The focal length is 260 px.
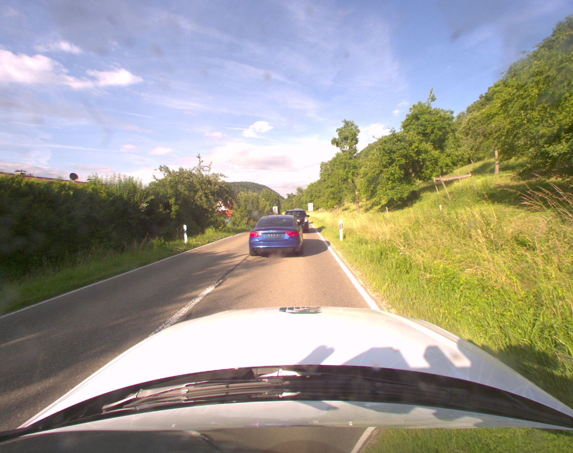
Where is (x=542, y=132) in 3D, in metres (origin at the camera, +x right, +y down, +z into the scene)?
(7.11, -2.57, 6.66)

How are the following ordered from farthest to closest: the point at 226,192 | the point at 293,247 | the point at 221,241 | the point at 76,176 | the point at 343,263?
1. the point at 76,176
2. the point at 226,192
3. the point at 221,241
4. the point at 293,247
5. the point at 343,263

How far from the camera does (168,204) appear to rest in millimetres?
17178

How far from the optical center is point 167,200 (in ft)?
51.6

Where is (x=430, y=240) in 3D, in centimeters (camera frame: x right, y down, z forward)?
(425, 41, 740)

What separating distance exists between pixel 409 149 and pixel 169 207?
17292 mm

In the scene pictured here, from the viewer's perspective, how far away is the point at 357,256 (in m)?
7.63

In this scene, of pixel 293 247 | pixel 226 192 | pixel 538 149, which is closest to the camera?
pixel 293 247

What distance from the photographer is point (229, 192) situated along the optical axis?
25324 millimetres

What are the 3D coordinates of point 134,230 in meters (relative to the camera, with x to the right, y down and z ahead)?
(-8.56, 0.18, 14.86)

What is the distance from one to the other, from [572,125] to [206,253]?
494 inches

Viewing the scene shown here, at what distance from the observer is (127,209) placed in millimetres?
14515

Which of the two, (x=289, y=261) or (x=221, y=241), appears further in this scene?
(x=221, y=241)

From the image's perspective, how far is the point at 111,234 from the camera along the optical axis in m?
13.2

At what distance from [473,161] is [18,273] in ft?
206

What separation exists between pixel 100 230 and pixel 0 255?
386 cm

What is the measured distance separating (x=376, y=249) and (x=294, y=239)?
2455 millimetres

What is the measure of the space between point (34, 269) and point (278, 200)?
221 feet

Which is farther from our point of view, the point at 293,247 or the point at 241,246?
the point at 241,246

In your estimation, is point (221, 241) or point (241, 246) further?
point (221, 241)

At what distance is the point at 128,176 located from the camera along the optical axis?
15.1m

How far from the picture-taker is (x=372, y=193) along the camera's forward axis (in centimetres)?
2127

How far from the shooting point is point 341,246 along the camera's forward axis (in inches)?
404
